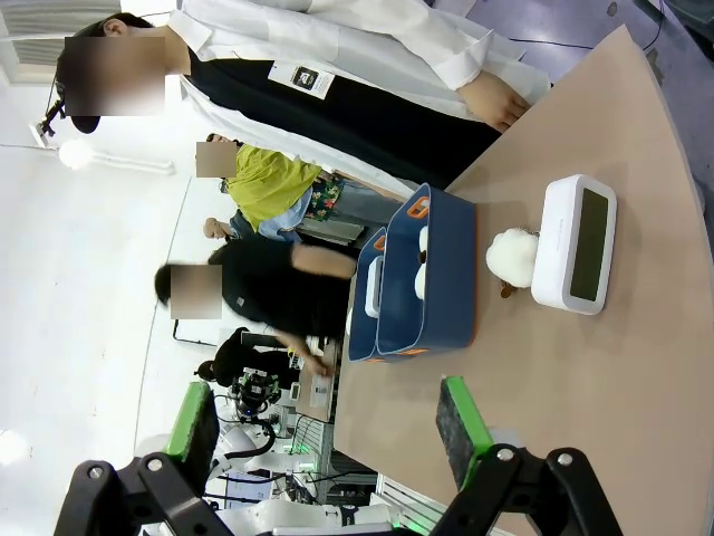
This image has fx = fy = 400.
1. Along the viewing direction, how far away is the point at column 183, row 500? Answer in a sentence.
Looking through the camera, the point at column 183, row 500 is about 7.6 cm away.
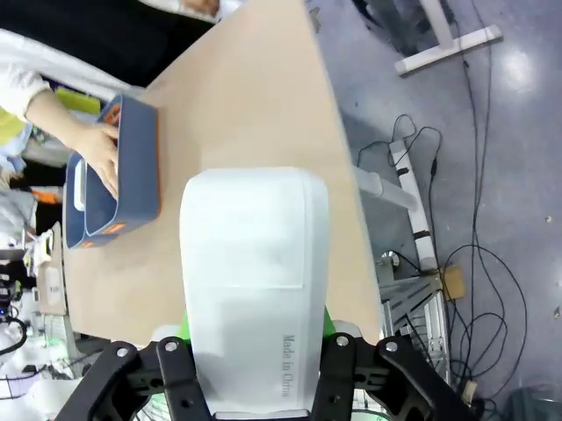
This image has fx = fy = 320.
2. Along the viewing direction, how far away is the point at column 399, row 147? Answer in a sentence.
Looking through the camera, the point at column 399, row 147 is about 114.4 cm away.
